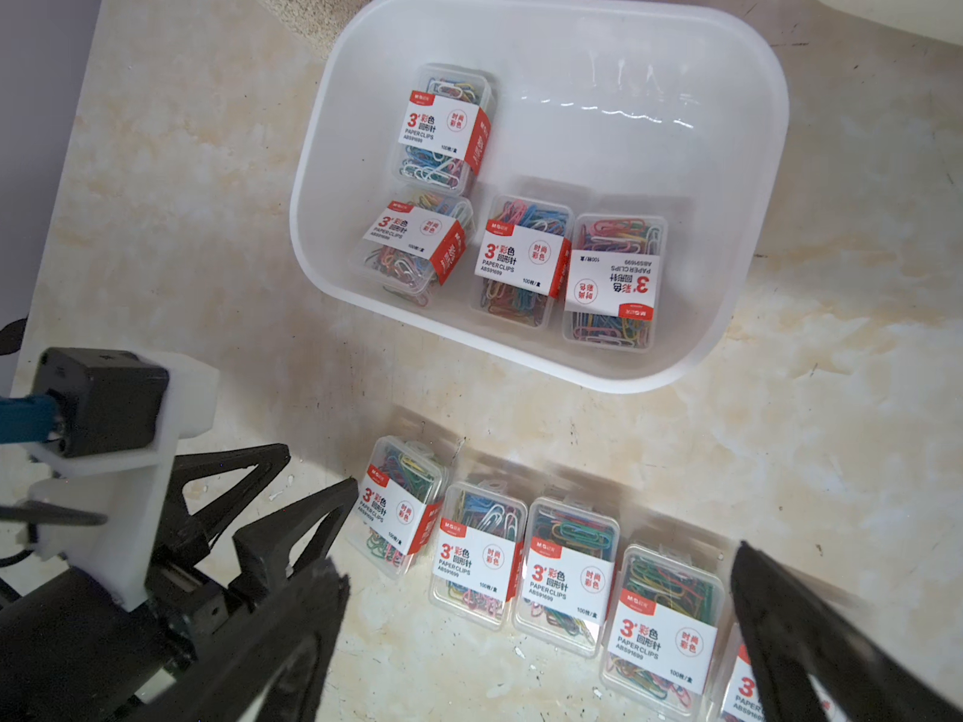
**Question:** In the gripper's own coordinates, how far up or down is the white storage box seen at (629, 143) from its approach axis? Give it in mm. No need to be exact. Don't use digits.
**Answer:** eighty-four millimetres up

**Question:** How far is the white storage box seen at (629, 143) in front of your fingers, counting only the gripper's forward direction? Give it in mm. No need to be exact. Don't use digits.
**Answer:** two hundred fourteen millimetres

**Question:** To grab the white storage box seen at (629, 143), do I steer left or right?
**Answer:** right

